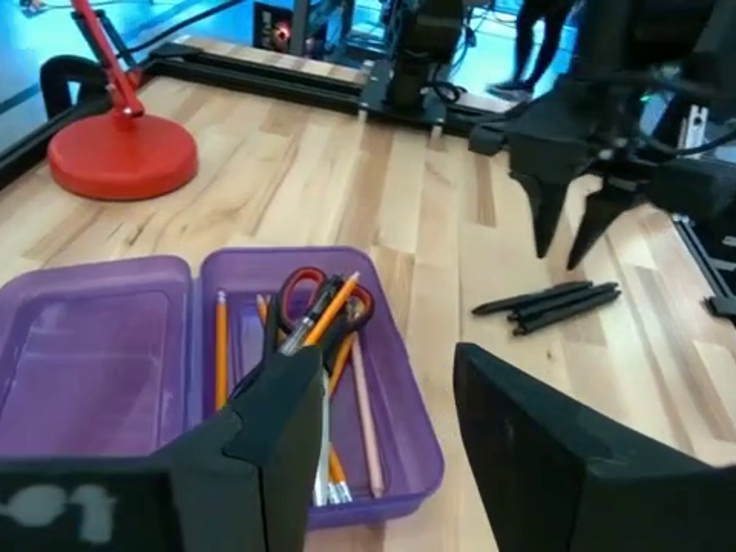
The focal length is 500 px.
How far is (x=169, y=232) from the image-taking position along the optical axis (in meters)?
0.459

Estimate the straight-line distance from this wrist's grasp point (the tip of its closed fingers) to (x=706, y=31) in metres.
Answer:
0.264

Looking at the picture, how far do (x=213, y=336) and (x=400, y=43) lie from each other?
1.591ft

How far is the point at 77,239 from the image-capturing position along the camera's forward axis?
16.87 inches

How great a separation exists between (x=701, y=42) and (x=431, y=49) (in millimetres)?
440

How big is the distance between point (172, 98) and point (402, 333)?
48.6 centimetres

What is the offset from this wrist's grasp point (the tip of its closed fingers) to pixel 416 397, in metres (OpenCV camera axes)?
(0.025, 0.059, 0.214)

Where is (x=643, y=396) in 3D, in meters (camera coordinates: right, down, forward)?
(0.222, 0.097, 0.406)

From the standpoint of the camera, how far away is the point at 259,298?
0.407 meters

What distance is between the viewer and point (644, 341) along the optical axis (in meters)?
0.457

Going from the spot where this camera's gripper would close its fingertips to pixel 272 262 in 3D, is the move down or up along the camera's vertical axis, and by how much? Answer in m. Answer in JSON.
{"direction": "up", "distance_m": 0.031}

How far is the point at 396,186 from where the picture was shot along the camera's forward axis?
58.9 cm

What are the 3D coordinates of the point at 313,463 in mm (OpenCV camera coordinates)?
(-10, 34, 89)

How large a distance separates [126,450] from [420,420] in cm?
18.2

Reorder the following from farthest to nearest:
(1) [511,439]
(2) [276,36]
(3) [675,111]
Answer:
(2) [276,36], (3) [675,111], (1) [511,439]

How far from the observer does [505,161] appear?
68.9cm

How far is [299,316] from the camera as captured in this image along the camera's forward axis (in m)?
0.390

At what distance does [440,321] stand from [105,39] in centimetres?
42.7

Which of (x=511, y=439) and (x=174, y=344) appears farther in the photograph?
(x=174, y=344)

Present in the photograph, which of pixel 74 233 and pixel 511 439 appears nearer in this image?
pixel 511 439

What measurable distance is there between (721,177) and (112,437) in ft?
1.336

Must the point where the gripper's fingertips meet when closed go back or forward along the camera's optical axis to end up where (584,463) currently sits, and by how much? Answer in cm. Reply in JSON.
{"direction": "back", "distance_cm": 4.9}

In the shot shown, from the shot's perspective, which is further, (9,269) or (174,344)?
(9,269)

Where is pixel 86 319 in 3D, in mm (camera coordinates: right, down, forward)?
(-211, 33, 361)

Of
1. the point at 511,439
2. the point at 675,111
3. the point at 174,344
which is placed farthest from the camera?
the point at 675,111

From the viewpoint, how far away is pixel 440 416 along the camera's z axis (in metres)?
0.357

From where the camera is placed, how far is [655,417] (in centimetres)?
39.1
